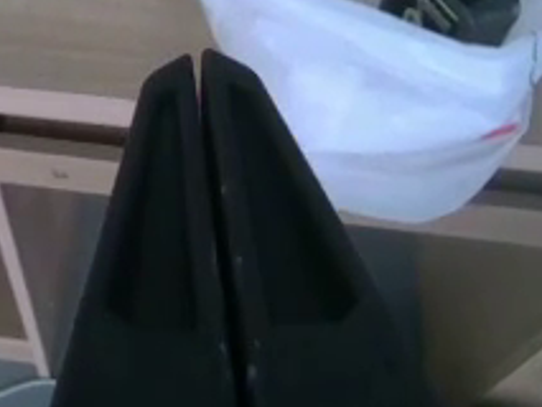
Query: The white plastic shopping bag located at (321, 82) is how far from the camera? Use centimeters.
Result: 43.0
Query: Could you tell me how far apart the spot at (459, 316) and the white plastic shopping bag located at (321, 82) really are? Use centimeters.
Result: 70.6
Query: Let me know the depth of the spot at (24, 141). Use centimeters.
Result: 56.1
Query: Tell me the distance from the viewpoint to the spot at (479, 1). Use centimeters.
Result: 43.2
